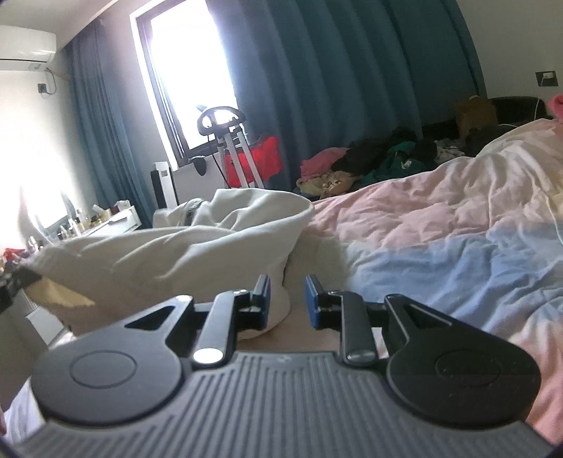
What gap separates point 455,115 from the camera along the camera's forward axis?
1320 millimetres

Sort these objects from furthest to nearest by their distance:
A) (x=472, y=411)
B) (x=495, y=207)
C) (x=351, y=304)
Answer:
(x=495, y=207)
(x=351, y=304)
(x=472, y=411)

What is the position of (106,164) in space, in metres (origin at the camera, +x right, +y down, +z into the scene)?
(-1.524, -0.488, 1.796)

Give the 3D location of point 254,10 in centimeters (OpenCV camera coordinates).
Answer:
(-21.6, -141.0, 131.7)

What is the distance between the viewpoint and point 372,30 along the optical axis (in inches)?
50.14

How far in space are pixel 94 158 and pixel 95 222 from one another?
639 mm

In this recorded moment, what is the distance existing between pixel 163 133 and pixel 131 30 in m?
1.06

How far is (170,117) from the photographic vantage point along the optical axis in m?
1.81

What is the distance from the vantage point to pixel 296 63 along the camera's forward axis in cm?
143.7

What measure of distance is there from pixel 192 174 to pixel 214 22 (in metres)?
1.15

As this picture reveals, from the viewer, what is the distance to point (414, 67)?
130.8 centimetres

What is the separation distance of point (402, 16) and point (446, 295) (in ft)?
5.84

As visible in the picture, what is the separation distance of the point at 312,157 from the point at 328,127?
0.22 m

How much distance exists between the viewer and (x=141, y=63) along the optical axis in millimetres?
1618

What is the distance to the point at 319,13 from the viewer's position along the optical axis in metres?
1.28

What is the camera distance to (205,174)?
1.87m

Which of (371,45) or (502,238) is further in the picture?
(371,45)

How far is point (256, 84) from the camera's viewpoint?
4.965 ft

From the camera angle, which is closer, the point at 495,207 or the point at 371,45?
the point at 495,207

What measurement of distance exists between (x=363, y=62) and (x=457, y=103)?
0.67 m

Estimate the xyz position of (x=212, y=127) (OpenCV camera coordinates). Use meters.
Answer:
(-0.346, -0.440, 1.131)

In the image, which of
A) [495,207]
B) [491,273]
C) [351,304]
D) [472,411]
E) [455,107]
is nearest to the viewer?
[472,411]
